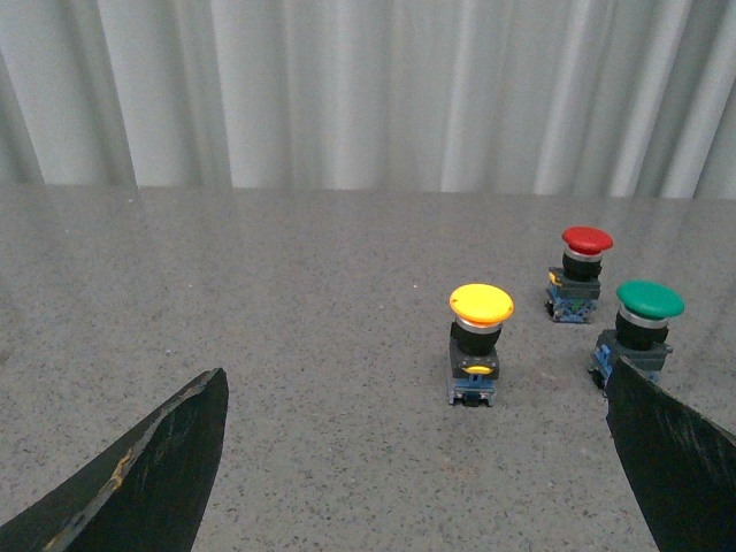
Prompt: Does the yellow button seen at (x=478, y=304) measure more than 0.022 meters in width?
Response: Yes

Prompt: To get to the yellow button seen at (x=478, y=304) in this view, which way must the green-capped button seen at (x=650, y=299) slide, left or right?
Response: Left

